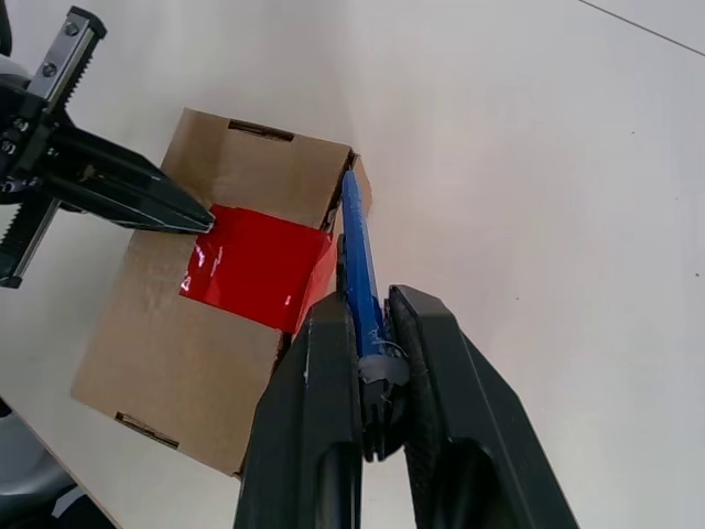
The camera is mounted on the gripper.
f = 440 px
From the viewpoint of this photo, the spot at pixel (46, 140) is 165 mm away.
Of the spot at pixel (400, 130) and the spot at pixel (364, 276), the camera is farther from the spot at pixel (400, 130).
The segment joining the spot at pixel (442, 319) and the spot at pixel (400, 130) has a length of 200 mm.
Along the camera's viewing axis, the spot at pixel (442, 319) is 76 mm out.
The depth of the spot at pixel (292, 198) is 175 mm.
